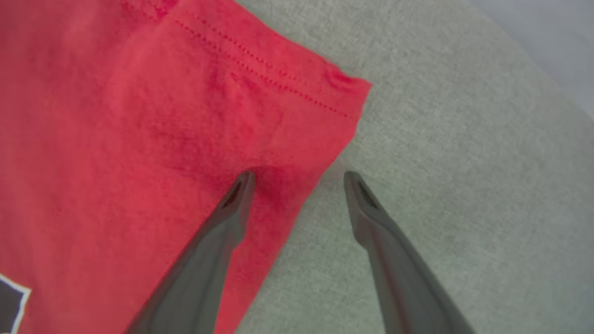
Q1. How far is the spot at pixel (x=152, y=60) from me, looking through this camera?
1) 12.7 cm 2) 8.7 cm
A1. 2) 8.7 cm

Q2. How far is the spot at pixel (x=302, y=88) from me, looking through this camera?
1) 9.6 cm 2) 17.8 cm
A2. 1) 9.6 cm

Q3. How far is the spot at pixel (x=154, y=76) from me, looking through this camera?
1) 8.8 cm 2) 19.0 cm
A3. 1) 8.8 cm

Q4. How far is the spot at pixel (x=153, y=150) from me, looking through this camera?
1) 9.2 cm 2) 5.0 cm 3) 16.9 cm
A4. 1) 9.2 cm

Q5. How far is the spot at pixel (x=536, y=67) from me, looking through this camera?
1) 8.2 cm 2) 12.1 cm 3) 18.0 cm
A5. 2) 12.1 cm

